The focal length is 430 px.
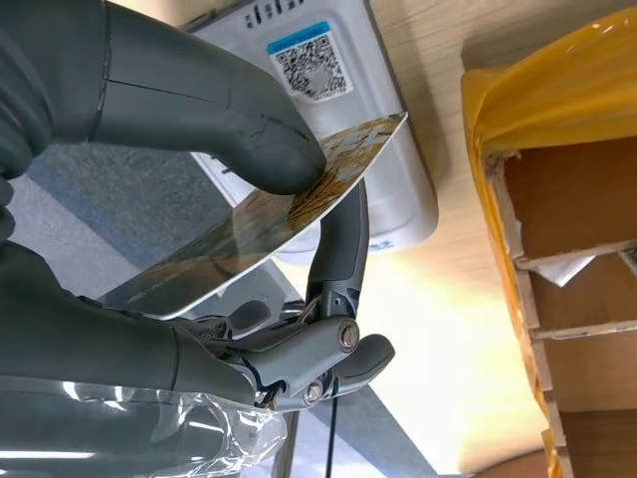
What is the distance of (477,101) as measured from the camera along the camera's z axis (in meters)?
0.145

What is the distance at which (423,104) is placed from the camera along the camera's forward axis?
182mm

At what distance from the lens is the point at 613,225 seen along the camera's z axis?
0.125 metres

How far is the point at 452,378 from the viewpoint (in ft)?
1.174

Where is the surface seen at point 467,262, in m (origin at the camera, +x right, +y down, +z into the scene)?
(0.087, 0.014, 0.254)

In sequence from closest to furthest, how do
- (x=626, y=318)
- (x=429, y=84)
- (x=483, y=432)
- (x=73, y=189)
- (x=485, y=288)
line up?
(x=626, y=318) < (x=429, y=84) < (x=485, y=288) < (x=483, y=432) < (x=73, y=189)

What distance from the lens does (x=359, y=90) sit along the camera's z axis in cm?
15.3

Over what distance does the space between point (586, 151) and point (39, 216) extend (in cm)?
168.7

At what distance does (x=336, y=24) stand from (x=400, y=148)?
0.052m

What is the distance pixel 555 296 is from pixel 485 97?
7.0cm

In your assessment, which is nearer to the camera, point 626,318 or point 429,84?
point 626,318

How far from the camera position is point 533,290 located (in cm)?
14.6

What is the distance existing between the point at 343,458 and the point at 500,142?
130.94 inches

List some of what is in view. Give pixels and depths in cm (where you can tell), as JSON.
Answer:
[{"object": "white card reader", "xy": [361, 119], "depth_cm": 16.0}, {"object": "patterned card", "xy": [261, 224]}]

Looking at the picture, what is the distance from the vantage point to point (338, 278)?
129 mm

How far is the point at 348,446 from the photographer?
2911mm

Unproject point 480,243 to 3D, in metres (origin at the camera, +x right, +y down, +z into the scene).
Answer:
(0.090, 0.003, 0.242)

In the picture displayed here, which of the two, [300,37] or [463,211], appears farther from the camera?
[463,211]
